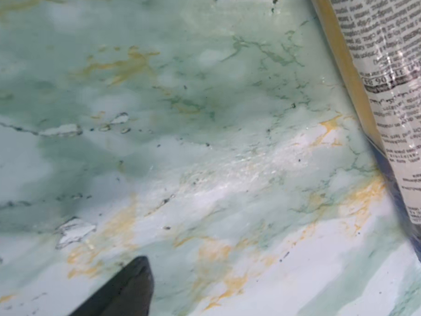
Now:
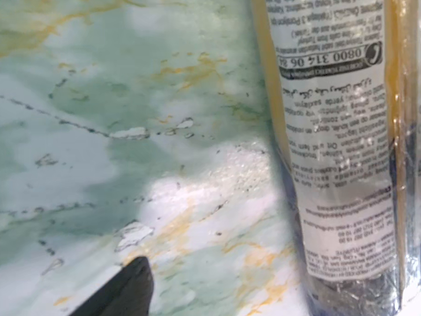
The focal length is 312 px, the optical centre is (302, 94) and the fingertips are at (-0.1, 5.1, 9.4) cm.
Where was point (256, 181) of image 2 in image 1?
[203, 173]
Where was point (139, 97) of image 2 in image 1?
[67, 94]
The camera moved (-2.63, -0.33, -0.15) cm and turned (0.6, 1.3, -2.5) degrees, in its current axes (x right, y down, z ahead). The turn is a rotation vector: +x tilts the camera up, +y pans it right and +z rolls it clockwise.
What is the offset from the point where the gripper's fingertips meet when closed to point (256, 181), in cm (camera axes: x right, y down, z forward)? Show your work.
In image 1: (203, 173)
Lens distortion: small
Without the rotation = (203, 173) rotated by (-0.6, -1.3, 2.5) degrees = (191, 173)
Parallax in x = 191 - 256 = -65 px
Pixels from centre = 191 - 302 = -111 px
Depth = (focal length × move right - pixels from centre × move ahead) / parallax = (312 × (-2.63) - (-111) × (-0.15)) / (-65) = (-820.56 - 16.65) / (-65) = -837.21 / (-65) = 12.9 cm
Right of the camera ≈ -1.9 cm
Down from the camera ≈ 3.4 cm
Offset = (right, down, depth) - fingertips = (-1.9, 3.4, 12.9) - (-0.1, 5.1, 9.4) = (-1.8, -1.7, 3.5) cm
Would the fingertips close on that exact spot? no
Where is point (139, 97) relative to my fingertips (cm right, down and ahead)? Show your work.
In image 1: (67, 94)
Lens distortion: small
Without the rotation = (67, 94) rotated by (-0.6, -1.3, 2.5) degrees = (56, 87)
Parallax in x = 56 - 139 = -83 px
Pixels from centre = 56 - 302 = -246 px
Depth = (focal length × move right - pixels from centre × move ahead) / parallax = (312 × (-2.63) - (-246) × (-0.15)) / (-83) = (-820.56 - 36.9) / (-83) = -857.46 / (-83) = 10.3 cm
Right of the camera = (x - centre x) × depth / focal length = (139 - 302) × 10.3 / 312 = -5.4 cm
Down from the camera = (y - centre y) × depth / focal length = (97 - 94) × 10.3 / 312 = 0.1 cm
Offset = (right, down, depth) - fingertips = (-5.4, 0.1, 10.3) - (-0.1, 5.1, 9.4) = (-5.3, -5.0, 0.9) cm
Would the fingertips close on that exact spot? no
